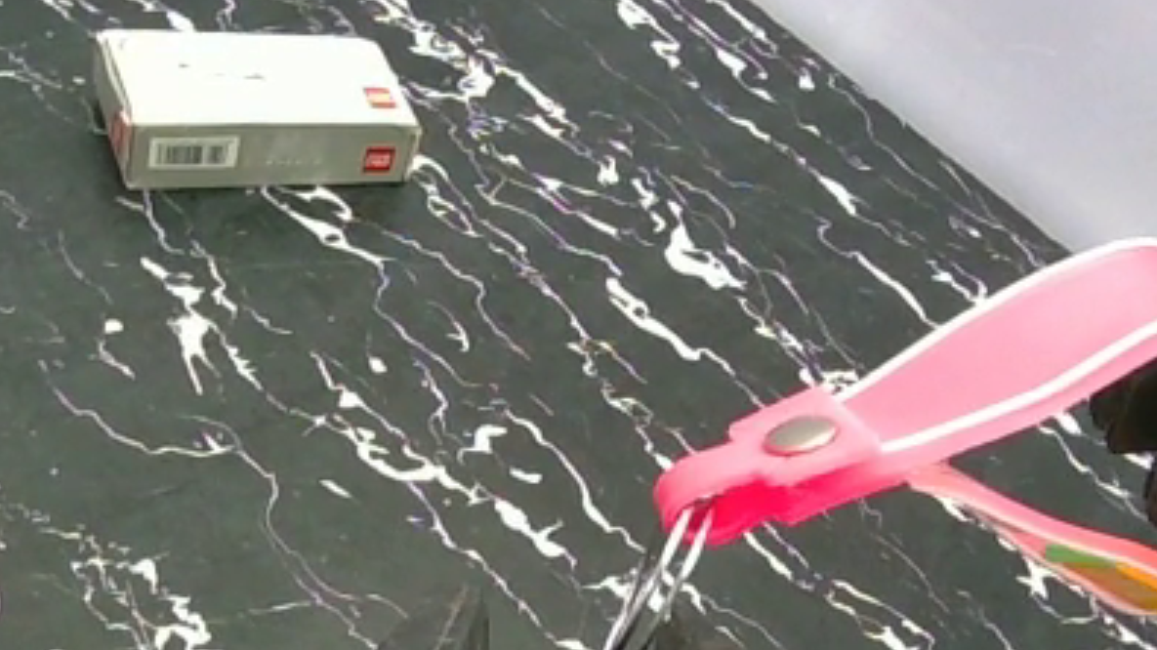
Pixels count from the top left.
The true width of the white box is 6 cm.
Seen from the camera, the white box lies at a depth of 42 cm.
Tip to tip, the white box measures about 12 cm.
